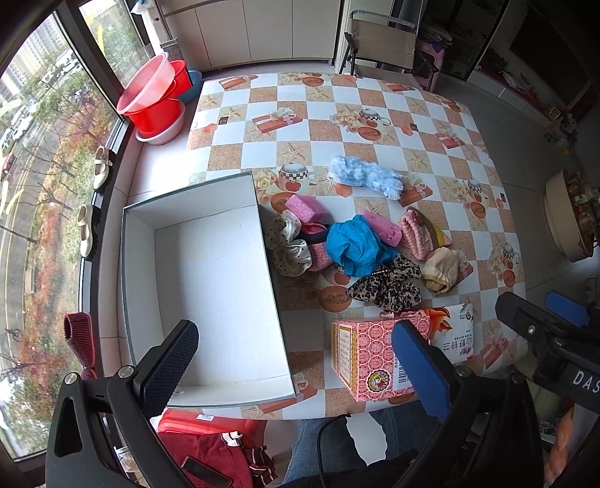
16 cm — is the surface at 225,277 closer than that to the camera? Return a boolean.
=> False
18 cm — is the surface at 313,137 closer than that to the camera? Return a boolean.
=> False
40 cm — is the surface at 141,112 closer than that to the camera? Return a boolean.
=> False
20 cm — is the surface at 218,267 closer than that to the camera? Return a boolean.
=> False
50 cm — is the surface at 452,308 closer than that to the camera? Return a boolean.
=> True
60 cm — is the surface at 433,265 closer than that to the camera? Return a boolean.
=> True
